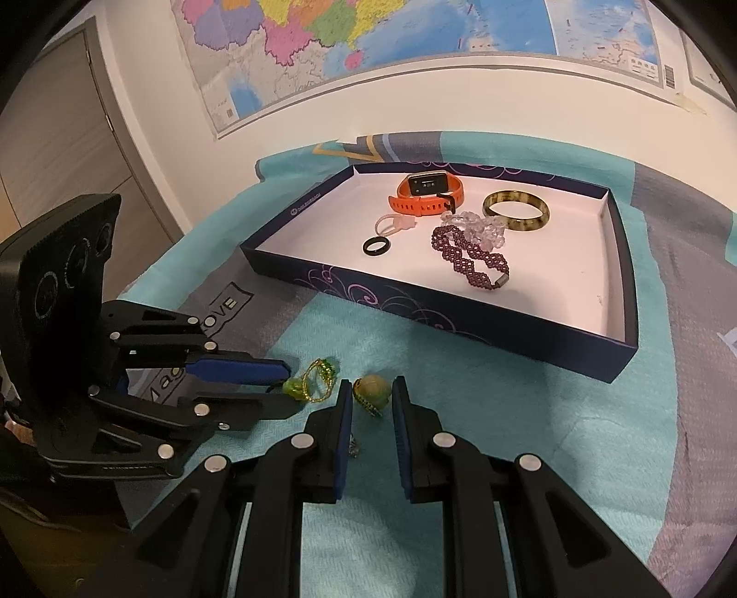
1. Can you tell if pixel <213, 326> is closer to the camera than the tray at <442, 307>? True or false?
False.
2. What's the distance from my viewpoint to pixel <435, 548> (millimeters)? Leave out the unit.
85
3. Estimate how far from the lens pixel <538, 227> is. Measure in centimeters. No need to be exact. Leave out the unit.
19
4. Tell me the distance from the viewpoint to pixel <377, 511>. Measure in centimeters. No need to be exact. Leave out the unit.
10
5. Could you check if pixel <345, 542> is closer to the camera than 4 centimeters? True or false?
False.
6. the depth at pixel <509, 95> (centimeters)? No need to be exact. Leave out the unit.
23
